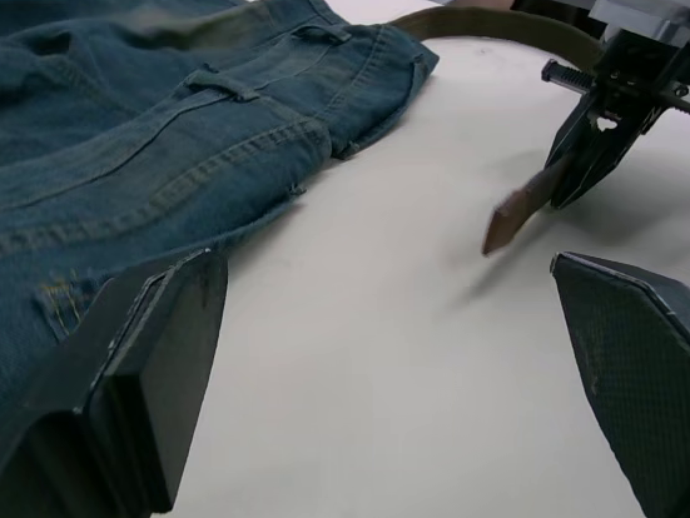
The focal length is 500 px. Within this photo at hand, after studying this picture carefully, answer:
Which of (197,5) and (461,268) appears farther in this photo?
(197,5)

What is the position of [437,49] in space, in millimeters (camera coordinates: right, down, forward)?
(93, -211, 495)

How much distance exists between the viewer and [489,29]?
517 mm

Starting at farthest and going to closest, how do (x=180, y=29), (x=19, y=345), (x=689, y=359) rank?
(x=180, y=29) → (x=19, y=345) → (x=689, y=359)

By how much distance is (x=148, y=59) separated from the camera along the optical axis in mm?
379

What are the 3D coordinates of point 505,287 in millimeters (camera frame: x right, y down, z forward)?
(78, 14, 238)

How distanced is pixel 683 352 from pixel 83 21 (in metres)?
0.435

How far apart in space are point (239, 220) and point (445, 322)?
113 mm

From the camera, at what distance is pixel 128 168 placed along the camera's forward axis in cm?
26.2

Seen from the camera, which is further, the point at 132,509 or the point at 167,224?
the point at 167,224

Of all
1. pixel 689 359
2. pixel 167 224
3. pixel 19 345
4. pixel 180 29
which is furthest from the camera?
pixel 180 29

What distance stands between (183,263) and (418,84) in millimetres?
358

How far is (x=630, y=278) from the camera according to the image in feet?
0.251

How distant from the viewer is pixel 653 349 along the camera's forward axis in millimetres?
69

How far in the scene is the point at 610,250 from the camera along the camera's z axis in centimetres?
26.5

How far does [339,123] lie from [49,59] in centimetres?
20.7

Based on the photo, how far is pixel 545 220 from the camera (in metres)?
0.279

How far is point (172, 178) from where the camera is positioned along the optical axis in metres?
0.259

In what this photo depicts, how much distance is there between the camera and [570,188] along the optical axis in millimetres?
284

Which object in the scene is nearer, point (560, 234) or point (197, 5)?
point (560, 234)

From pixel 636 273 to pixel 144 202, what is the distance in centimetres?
21.9

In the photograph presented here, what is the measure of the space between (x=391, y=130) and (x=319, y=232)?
0.131m

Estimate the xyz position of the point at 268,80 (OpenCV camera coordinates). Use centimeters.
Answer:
(-5.8, -13.5, 37.3)
